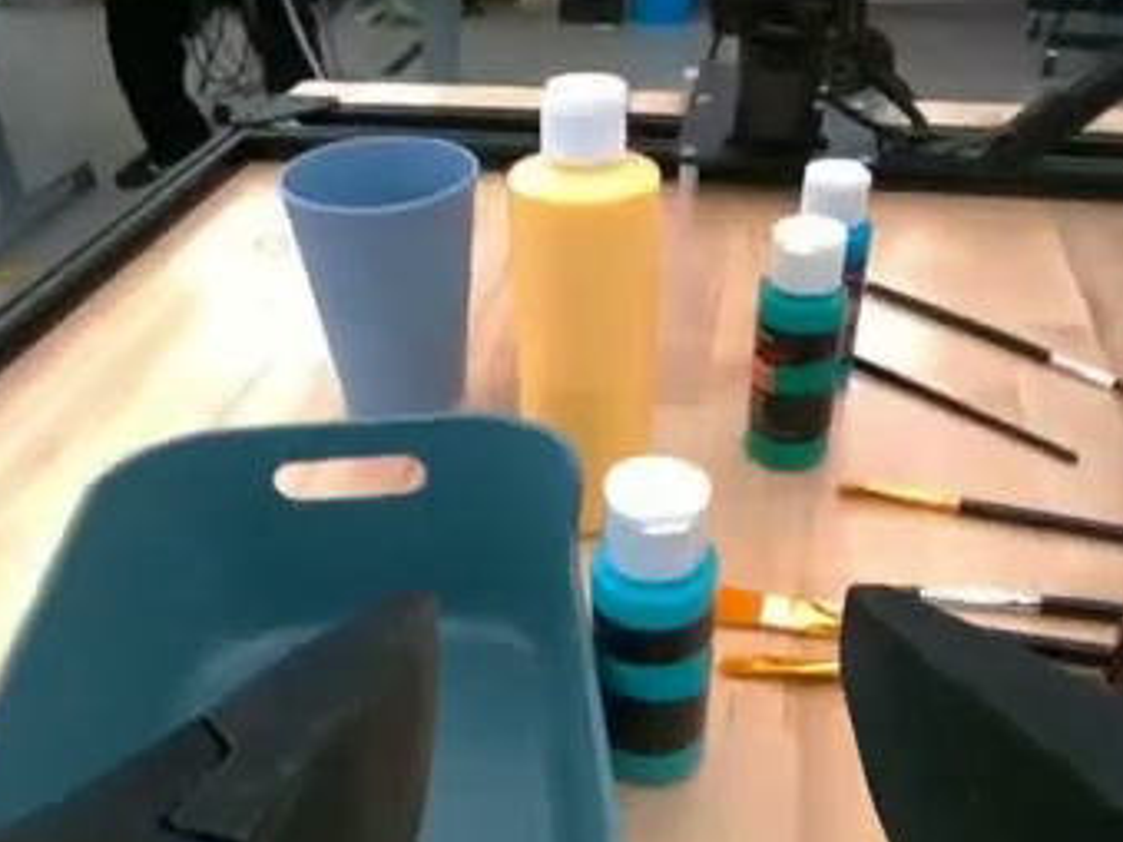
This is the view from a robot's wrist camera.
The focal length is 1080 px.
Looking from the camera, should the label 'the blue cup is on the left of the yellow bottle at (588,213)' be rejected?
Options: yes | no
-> no
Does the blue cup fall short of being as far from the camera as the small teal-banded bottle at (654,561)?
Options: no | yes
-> no
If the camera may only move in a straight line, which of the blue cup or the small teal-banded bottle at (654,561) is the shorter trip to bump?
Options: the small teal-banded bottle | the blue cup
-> the small teal-banded bottle
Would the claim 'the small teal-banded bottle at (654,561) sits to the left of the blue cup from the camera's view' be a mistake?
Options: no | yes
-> yes
